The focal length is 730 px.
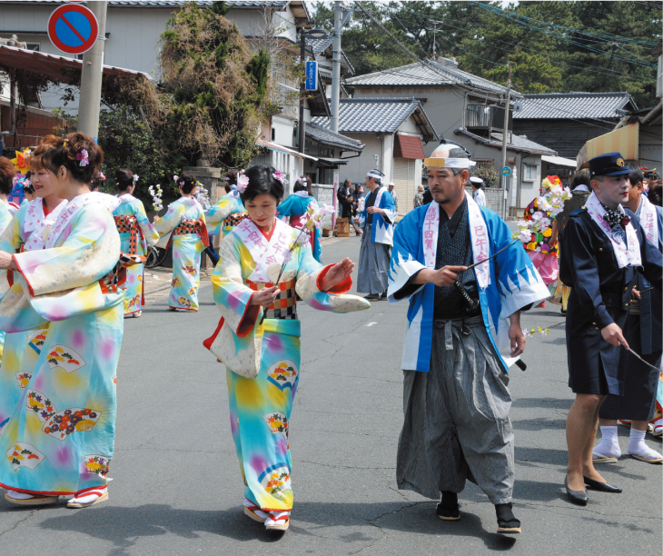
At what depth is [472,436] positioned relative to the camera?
3801mm

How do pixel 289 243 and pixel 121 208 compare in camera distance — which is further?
pixel 121 208

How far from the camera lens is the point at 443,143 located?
14.0ft

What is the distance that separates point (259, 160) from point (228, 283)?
2018 centimetres

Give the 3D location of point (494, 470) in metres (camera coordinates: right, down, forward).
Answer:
(0.83, 0.98, 3.74)

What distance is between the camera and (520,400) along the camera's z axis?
6582mm

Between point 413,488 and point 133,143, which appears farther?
point 133,143

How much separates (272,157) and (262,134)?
12.9 feet

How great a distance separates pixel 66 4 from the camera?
781 cm

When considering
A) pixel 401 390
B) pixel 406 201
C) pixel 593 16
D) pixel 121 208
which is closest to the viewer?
pixel 401 390

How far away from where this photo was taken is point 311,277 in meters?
3.82

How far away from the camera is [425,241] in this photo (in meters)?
4.00

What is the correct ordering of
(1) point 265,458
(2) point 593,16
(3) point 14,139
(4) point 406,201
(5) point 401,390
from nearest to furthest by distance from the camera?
(1) point 265,458, (5) point 401,390, (3) point 14,139, (4) point 406,201, (2) point 593,16

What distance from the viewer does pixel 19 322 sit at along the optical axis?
426 centimetres

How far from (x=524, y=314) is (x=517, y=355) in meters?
7.56

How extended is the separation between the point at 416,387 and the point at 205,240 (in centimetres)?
805

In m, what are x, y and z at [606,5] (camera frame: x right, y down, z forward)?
(17.96, -17.78, 47.69)

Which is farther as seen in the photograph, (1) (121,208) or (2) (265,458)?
(1) (121,208)

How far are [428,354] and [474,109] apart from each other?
140ft

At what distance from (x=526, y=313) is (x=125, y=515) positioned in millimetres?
8705

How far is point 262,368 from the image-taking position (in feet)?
12.4

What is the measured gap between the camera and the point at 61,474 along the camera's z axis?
3996 millimetres

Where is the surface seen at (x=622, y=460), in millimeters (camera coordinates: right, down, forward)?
(2020, 1264, 5062)
